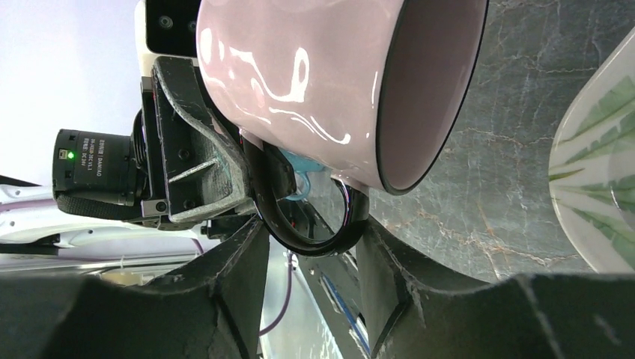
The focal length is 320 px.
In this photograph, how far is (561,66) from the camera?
0.14 m

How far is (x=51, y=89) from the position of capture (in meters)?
0.65

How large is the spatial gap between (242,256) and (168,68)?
0.486ft

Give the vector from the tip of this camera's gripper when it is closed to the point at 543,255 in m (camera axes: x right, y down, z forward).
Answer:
(0.108, 0.018, 0.001)

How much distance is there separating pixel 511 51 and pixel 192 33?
0.645 ft

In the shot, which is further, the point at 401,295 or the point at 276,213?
the point at 276,213

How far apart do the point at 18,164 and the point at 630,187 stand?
918 millimetres

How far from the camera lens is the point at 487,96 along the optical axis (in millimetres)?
180

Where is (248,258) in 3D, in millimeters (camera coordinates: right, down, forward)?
(-19, 22, 92)

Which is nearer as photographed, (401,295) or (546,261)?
(401,295)

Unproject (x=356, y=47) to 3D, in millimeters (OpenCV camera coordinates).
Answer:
(10, -34, 83)

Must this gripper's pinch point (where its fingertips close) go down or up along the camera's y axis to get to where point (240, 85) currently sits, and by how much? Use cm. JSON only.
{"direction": "up", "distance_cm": 5.0}

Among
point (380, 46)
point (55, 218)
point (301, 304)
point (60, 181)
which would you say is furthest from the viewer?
point (301, 304)

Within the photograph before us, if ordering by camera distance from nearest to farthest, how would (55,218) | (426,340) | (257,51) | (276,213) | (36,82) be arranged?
(426,340), (257,51), (276,213), (55,218), (36,82)

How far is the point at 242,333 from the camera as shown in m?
0.09

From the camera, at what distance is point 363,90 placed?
0.280ft

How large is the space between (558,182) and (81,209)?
0.29 metres

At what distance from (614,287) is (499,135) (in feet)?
0.52

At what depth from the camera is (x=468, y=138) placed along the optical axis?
0.637 ft

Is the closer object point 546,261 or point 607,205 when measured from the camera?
point 607,205

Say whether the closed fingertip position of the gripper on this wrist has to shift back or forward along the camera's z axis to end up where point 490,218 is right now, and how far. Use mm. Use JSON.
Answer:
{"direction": "forward", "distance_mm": 30}

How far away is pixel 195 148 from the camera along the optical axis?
0.611 ft

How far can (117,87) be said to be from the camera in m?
0.68

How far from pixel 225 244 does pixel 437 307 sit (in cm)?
7.1

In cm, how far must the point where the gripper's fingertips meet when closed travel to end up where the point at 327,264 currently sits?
28.4

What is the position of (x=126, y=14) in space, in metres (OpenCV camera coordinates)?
(-0.382, -0.335, 0.646)

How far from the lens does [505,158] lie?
0.17m
